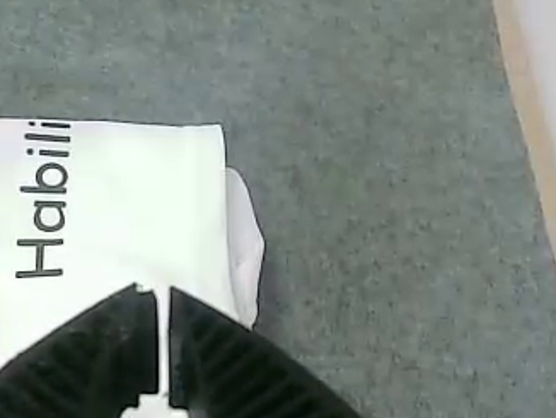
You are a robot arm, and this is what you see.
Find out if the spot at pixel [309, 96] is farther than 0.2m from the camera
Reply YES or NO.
YES
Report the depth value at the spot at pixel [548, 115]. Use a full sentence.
The spot at pixel [548, 115] has a depth from the camera of 50.4cm.
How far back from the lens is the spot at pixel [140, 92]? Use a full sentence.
The camera sees the spot at pixel [140, 92] at a depth of 38.6cm.
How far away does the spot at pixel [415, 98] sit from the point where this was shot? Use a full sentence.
From the viewpoint of this photo, the spot at pixel [415, 98] is 46.3cm away.
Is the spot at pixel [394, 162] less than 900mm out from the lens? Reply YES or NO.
YES
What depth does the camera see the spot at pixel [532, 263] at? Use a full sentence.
The distance between the lens and the spot at pixel [532, 263] is 46.0cm.
